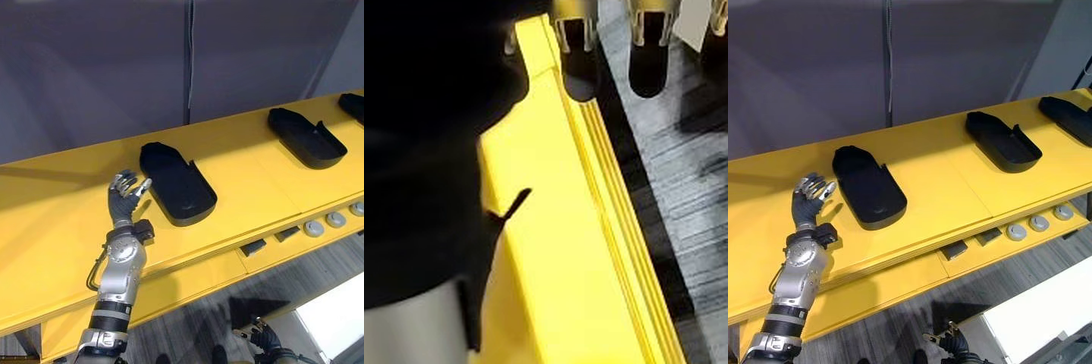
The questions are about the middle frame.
Input: Does the surface at (589, 72) lie farther from the camera than the surface at (629, 251)? (yes/no)
Output: no
Input: For this image, determine the depth of the surface at (625, 297). Roughly is fine.
Output: Around 47 centimeters.
Input: Quick one: depth of the surface at (684, 149)? Roughly is fine.
Output: 62 centimeters, roughly.
